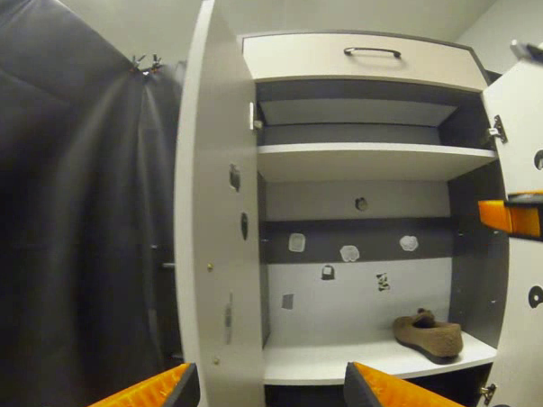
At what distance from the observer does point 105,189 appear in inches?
30.65

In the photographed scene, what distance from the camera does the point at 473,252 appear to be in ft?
1.713

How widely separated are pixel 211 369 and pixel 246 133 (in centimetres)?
34.4

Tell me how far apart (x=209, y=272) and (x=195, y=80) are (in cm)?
19.6

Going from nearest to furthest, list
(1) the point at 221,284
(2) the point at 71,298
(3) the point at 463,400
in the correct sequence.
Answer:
(1) the point at 221,284 < (3) the point at 463,400 < (2) the point at 71,298

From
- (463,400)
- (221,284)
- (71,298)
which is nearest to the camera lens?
(221,284)

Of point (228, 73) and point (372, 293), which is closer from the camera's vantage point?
point (228, 73)

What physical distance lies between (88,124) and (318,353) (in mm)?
899

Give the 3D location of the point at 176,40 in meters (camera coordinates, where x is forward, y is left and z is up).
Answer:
(1.064, 0.417, 0.858)

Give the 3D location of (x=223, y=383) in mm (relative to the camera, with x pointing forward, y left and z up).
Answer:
(231, 49, -201)

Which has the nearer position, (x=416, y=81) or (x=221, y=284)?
(x=221, y=284)

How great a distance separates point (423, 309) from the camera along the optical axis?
2.026 ft

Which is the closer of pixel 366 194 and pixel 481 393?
pixel 481 393

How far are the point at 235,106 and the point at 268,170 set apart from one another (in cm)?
24.5

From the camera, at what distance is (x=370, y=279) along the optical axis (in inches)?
25.73

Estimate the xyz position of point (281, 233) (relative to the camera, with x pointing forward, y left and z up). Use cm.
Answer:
(68.9, -2.4, -8.2)

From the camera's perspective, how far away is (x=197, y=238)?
0.720 ft

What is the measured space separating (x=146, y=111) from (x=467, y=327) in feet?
4.382

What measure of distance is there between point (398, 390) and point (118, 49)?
3.953 ft

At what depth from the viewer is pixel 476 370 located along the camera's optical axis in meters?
0.385

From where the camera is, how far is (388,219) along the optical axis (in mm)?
666

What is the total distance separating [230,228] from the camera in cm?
30.7

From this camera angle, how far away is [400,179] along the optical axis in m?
0.660
